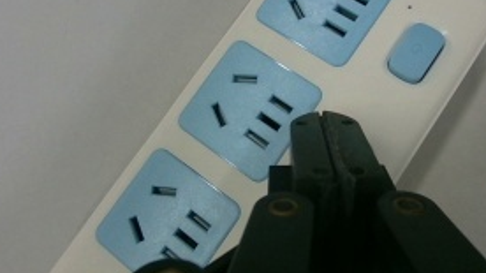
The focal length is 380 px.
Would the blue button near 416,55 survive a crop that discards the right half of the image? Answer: No
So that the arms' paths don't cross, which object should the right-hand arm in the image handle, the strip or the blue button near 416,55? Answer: The blue button
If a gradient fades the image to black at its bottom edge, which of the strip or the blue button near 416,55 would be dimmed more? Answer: The strip
